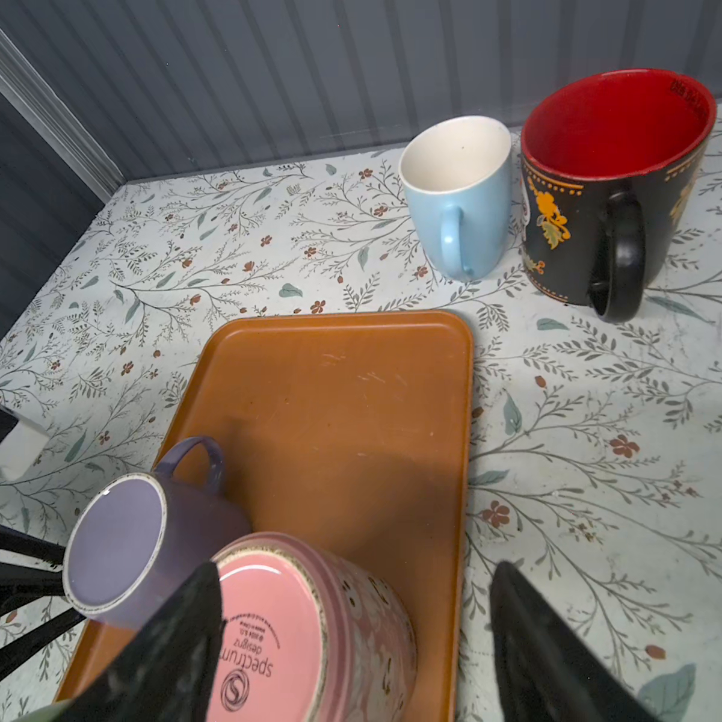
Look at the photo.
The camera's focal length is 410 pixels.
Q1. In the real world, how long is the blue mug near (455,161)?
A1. 12.8 cm

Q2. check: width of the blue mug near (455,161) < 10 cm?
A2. Yep

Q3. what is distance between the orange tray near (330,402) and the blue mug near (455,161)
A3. 21.7 cm

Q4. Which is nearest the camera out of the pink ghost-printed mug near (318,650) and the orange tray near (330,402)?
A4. The pink ghost-printed mug

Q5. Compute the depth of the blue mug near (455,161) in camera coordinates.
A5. 34.0 cm

